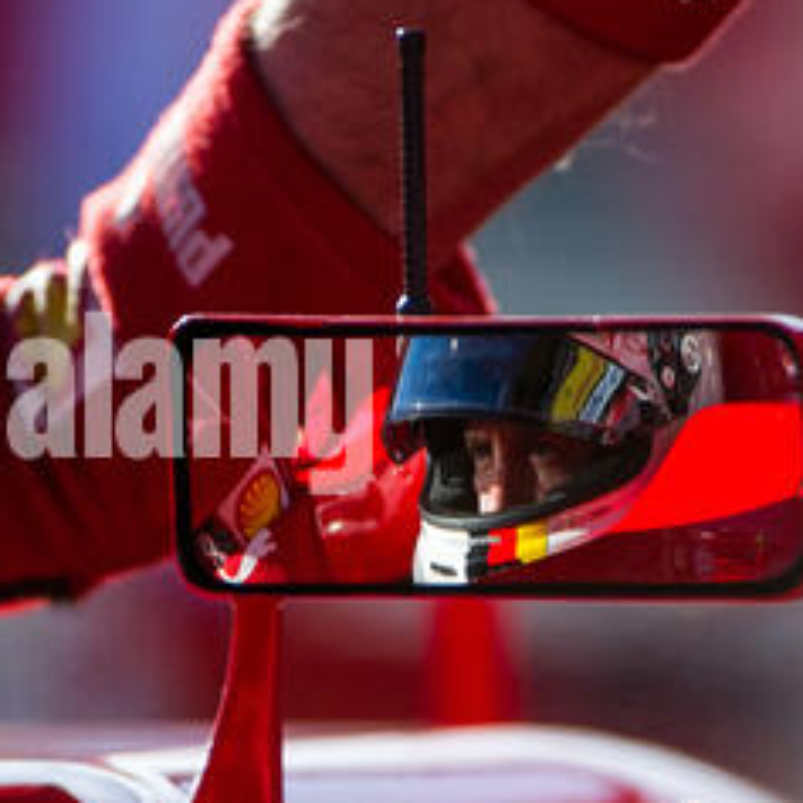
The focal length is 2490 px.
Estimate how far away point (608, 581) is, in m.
0.56
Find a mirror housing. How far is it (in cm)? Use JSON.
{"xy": [506, 459], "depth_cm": 55.6}
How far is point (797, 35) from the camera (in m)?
0.86
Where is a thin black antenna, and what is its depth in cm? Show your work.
Position in the image: (411, 171)
Endpoints: (411, 28), (415, 313)
Apparent size = sqrt((415 - 411)**2 + (313 - 28)**2) = 285 px
Actual size ~ 6.9 cm
Depth = focal length * actual size / apparent size = 2490 * 6.9 / 285 = 60.3 cm
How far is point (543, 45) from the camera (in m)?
0.69
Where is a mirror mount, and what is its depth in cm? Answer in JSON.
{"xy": [238, 767], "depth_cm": 58.3}
